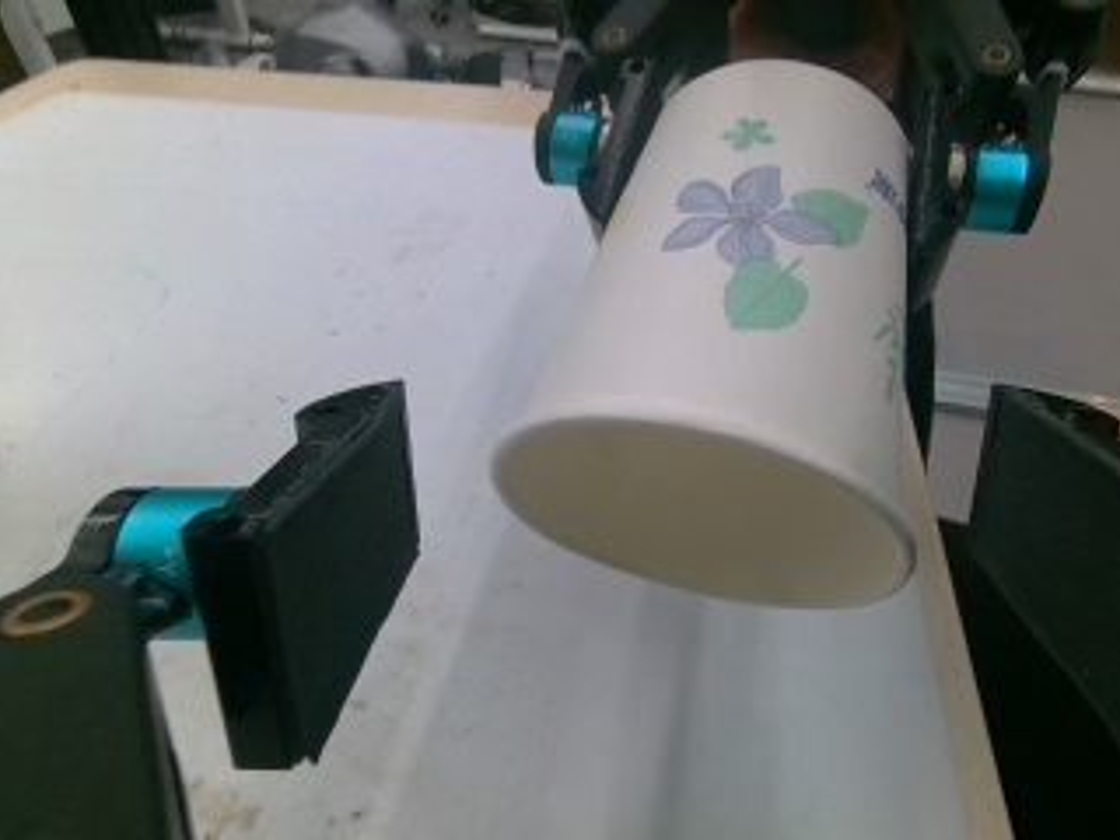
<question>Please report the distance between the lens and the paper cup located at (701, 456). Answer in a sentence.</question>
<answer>The distance from the camera to the paper cup located at (701, 456) is 10.1 cm.</answer>
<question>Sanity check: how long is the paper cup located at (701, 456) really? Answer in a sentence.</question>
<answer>In real life, the paper cup located at (701, 456) is about 9.3 cm long.</answer>
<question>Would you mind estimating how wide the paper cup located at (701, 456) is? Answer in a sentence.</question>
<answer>The paper cup located at (701, 456) is roughly 5.1 cm across.</answer>
